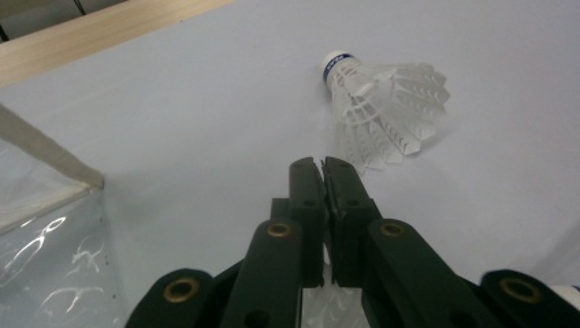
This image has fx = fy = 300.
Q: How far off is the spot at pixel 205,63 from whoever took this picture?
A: 22 cm
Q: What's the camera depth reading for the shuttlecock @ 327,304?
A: 9 cm
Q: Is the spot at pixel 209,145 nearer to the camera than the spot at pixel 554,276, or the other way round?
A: The spot at pixel 554,276
